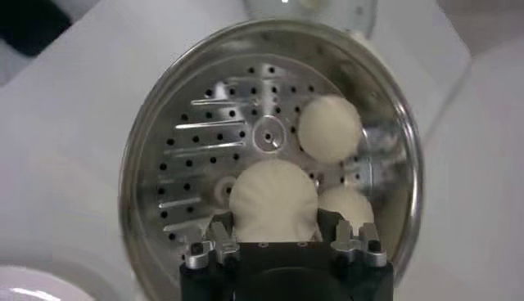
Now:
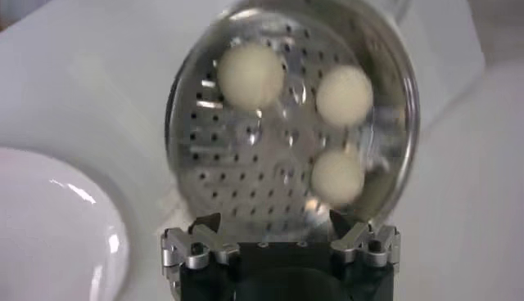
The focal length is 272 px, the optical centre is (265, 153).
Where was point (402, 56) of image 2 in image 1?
[382, 75]
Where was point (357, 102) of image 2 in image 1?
[344, 134]
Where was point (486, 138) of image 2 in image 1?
[493, 130]
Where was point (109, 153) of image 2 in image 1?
[88, 238]
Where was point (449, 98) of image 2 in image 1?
[442, 98]
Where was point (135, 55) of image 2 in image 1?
[100, 127]
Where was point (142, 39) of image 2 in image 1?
[105, 110]
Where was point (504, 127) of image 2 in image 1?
[508, 114]
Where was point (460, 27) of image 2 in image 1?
[434, 26]
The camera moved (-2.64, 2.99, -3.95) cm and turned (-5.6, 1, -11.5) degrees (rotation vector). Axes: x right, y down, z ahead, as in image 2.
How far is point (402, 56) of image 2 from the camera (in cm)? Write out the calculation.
Same point in image 1: (382, 75)
Lens distortion: small
Corrected for the turn = (382, 75) rotated by (5.6, -1, 11.5) degrees = (396, 72)
Shift in y = 72 - 56 = 16 px
Pixels from centre = 72 - 153 = -81 px
Depth = (focal length * move down - pixels from centre * move ahead) / shift = (272 * 2.99 - (-81) * (-3.95)) / 16 = (813.28 - 319.95) / 16 = 493.33 / 16 = 30.8 cm
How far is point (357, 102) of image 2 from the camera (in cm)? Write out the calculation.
Same point in image 1: (344, 134)
Lens distortion: small
Corrected for the turn = (344, 134) rotated by (5.6, -1, 11.5) degrees = (344, 123)
Shift in y = 123 - 102 = 21 px
Pixels from centre = 123 - 153 = -30 px
Depth = (focal length * move down - pixels from centre * move ahead) / shift = (272 * 2.99 - (-30) * (-3.95)) / 21 = (813.28 - 118.5) / 21 = 694.78 / 21 = 33.1 cm
